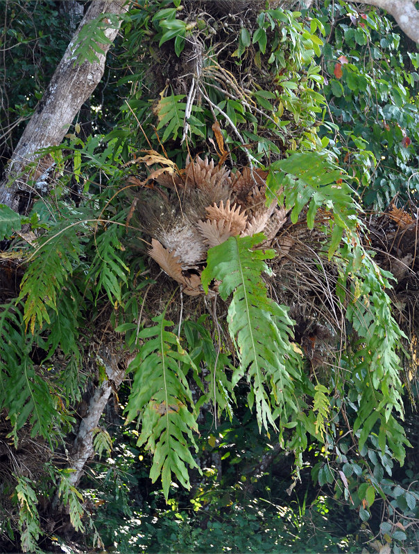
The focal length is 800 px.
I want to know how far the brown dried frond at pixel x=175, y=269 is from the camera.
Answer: The camera is 9.4 ft from the brown dried frond at pixel x=175, y=269.
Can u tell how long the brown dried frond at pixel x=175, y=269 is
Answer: It comes to about 0.9 ft.
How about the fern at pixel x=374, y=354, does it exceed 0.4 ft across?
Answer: Yes
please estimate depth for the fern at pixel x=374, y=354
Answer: It's about 10.0 ft away.
